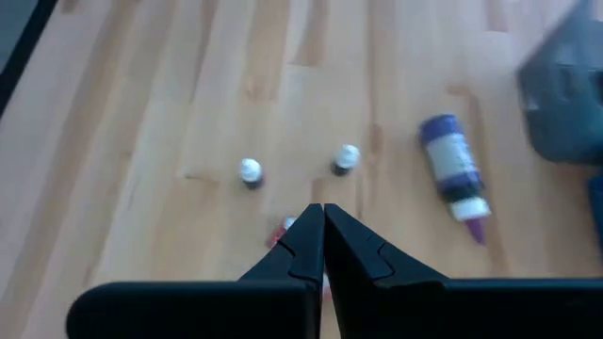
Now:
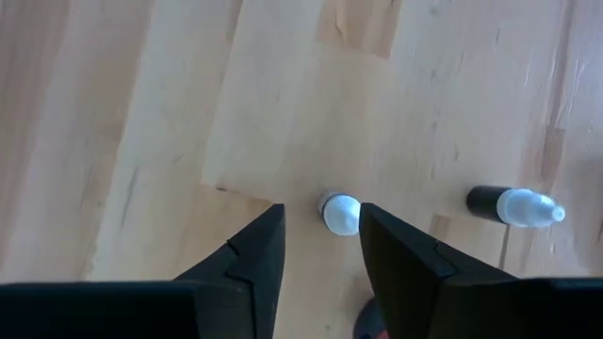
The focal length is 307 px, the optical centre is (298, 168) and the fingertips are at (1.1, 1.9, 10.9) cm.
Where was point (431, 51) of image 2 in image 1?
[300, 96]
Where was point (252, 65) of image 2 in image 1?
[204, 113]
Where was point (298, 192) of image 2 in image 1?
[232, 173]
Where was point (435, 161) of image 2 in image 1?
[309, 150]
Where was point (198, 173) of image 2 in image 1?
[174, 171]
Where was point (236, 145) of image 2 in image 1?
[196, 153]
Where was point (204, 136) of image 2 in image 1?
[179, 150]
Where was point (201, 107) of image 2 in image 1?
[177, 136]
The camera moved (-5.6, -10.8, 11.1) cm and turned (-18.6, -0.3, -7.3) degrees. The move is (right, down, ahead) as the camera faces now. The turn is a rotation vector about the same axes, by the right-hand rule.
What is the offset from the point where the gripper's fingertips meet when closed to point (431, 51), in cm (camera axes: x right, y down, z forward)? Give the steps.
Match in image 1: (300, 96)
Lens distortion: small
Corrected for the turn = (300, 96) rotated by (18.6, 0.3, 7.3) degrees = (319, -21)
Disparity in x = 319 - 431 = -112 px
Pixels from centre = 319 - 298 = 21 px
Depth = (focal length * move right - pixels from centre * move ahead) / disparity = (307 * (-5.6) - 21 * 11.1) / (-112) = (-1719.2 - 233.1) / (-112) = -1952.3 / (-112) = 17.4 cm
Right of the camera = (x - centre x) * depth / focal length = (431 - 298) * 17.4 / 307 = 7.5 cm
Down from the camera = (y - centre y) * depth / focal length = (51 - 168) * 17.4 / 307 = -6.6 cm
From the fingertips = (right, down, depth) - fingertips = (7.5, -6.6, 17.4) - (1.1, 1.9, 10.9) = (6.4, -8.5, 6.5) cm
Would closing now pinch that exact spot? no
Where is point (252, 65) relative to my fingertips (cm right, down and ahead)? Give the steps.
Match in image 1: (204, 113)
Lens distortion: small
Corrected for the turn = (204, 113) rotated by (18.6, 0.3, 7.3) degrees = (209, -14)
Disparity in y = -14 - 65 = -79 px
Pixels from centre = -14 - 168 = -182 px
Depth = (focal length * move down - pixels from centre * move ahead) / disparity = (307 * (-10.8) - (-182) * 11.1) / (-79) = (-3315.6 - (-2020.2)) / (-79) = -1295.4 / (-79) = 16.4 cm
Right of the camera = (x - centre x) * depth / focal length = (252 - 298) * 16.4 / 307 = -2.5 cm
Down from the camera = (y - centre y) * depth / focal length = (65 - 168) * 16.4 / 307 = -5.5 cm
From the fingertips = (right, down, depth) - fingertips = (-2.5, -5.5, 16.4) - (1.1, 1.9, 10.9) = (-3.6, -7.4, 5.5) cm
Would closing now pinch that exact spot? no
